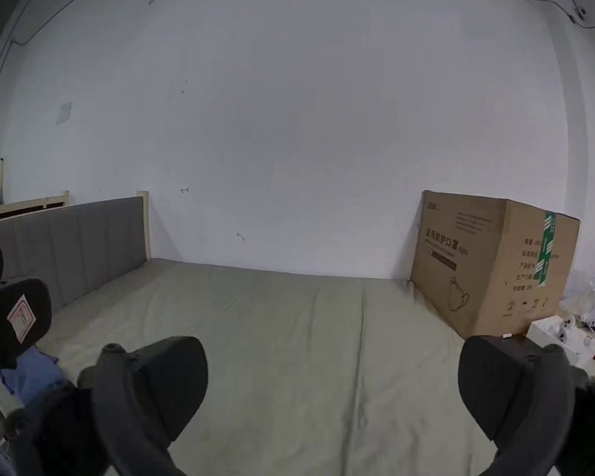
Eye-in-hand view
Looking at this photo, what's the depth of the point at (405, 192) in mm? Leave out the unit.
1082
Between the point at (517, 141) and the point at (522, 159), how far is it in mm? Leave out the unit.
125
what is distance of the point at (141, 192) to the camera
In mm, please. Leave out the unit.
1130
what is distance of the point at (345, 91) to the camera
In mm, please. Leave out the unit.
987
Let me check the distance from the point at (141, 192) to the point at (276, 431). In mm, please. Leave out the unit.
1300
